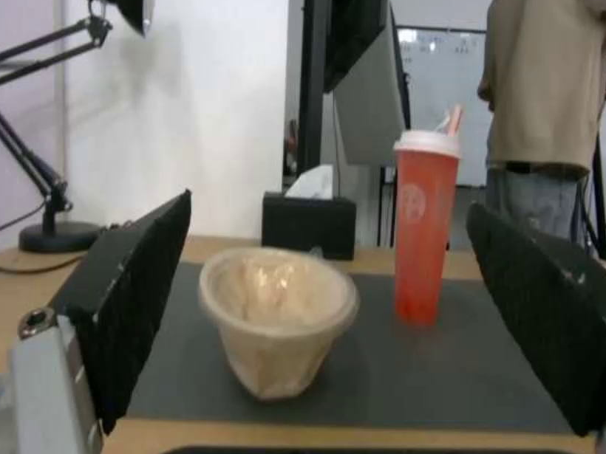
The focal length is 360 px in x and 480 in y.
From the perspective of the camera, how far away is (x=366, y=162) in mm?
2031

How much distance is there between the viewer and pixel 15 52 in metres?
0.651

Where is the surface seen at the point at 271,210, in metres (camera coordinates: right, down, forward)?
(-0.066, -0.026, 0.731)

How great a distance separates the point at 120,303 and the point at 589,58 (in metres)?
1.485

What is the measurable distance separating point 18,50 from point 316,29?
0.667m

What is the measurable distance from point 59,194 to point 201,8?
1.463 feet

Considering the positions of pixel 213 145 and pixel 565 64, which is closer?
pixel 213 145

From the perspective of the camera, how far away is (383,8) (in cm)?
83.0

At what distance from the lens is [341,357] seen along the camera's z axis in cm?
39.4

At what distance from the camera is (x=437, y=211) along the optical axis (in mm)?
448

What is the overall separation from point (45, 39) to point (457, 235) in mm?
2984

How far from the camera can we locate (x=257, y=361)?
28.9cm

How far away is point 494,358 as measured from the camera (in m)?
0.410

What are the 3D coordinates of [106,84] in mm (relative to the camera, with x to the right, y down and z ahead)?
(-479, -261, 848)

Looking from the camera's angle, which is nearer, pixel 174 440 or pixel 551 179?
pixel 174 440

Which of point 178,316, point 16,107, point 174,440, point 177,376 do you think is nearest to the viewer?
point 174,440

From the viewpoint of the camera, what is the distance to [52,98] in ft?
2.666

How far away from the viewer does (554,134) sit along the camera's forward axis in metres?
1.184

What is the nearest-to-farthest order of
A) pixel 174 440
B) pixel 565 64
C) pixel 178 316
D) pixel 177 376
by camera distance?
pixel 174 440 → pixel 177 376 → pixel 178 316 → pixel 565 64

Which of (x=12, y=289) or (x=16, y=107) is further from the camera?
(x=16, y=107)

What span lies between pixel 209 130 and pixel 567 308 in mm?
860

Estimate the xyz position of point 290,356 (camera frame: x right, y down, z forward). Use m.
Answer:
(-0.011, 0.078, 0.287)

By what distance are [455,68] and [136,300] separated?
2966mm
